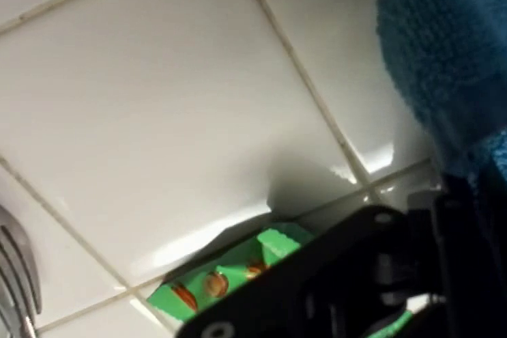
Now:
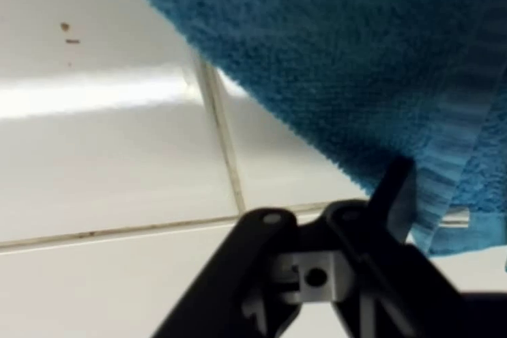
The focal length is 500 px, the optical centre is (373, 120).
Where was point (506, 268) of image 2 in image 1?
out of view
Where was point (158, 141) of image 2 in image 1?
out of view
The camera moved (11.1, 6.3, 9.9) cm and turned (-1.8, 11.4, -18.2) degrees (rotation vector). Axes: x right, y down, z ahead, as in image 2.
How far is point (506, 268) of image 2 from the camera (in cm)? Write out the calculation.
In image 1: out of view, so can't triangulate
Depth by eye ≈ 19.6 cm
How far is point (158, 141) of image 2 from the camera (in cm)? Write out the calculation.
In image 1: out of view, so can't triangulate
Depth by eye ≈ 15.1 cm
